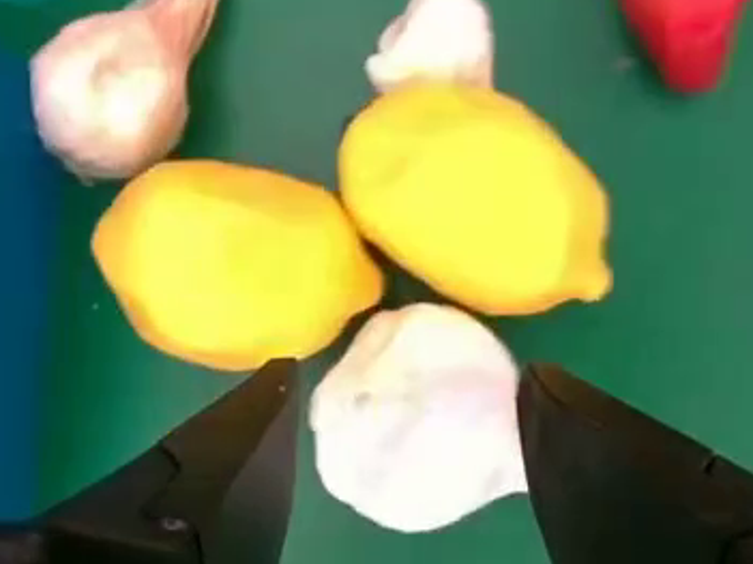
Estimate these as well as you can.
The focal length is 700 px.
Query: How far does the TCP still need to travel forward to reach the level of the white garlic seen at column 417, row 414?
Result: 35 mm
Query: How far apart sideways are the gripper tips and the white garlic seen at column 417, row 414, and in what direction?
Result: 9 mm right
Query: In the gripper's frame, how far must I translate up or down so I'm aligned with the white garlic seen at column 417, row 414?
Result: 25 mm down
